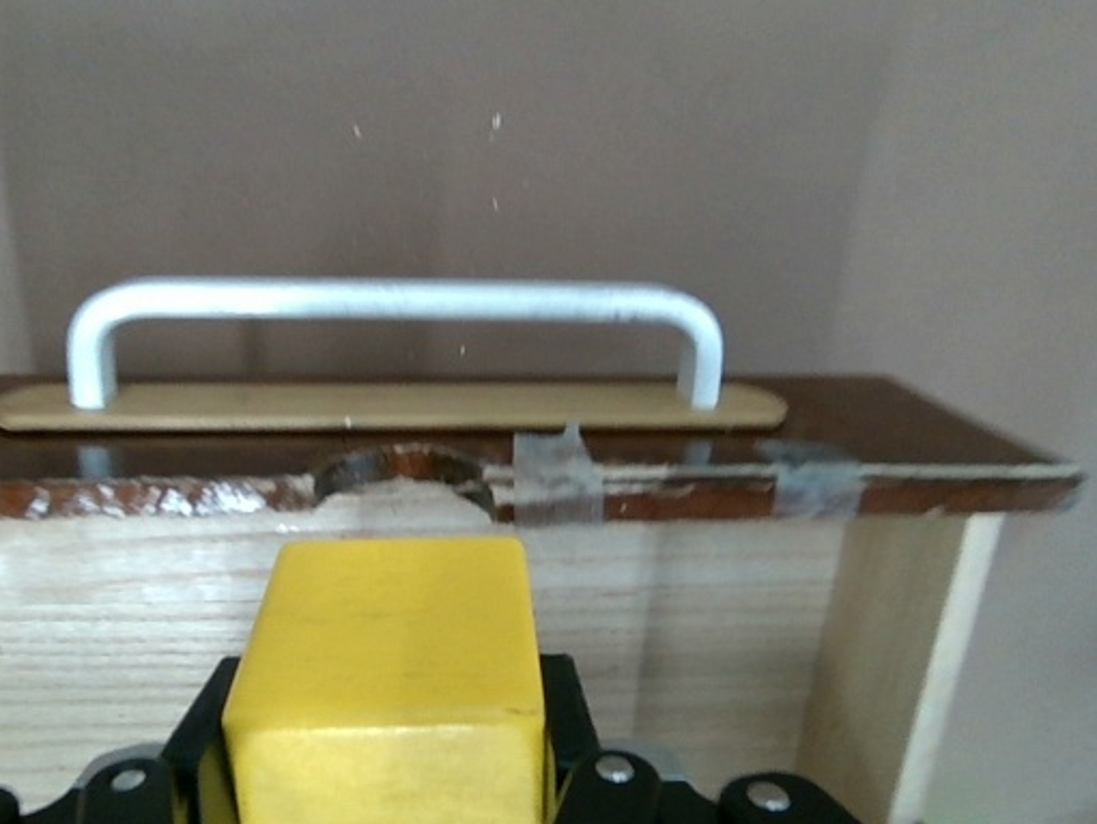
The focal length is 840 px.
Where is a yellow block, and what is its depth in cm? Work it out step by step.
Pixel: (386, 698)
Edge pixels: (222, 725), (545, 718)
Size in pixels = √((545 − 222)² + (725 − 718)²) = 323 px
True size ≈ 5.0 cm
Distance from the camera = focal length × true size ÷ size in pixels = 840 × 5.0 ÷ 323 = 13.0 cm
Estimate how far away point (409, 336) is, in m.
0.360
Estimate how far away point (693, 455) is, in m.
0.201
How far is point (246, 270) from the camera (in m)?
0.346
